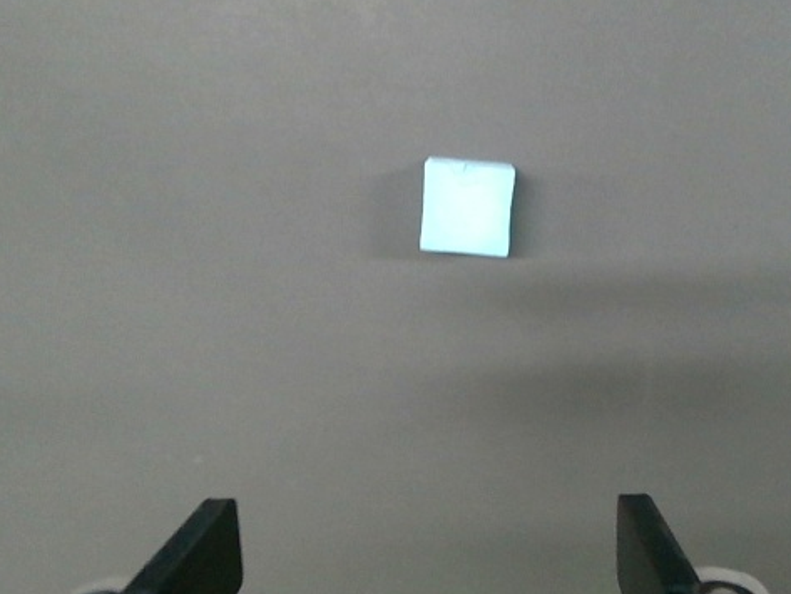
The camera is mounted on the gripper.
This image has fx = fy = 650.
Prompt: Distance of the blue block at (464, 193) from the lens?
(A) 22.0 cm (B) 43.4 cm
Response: (B)

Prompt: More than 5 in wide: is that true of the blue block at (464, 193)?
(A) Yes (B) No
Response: (B)

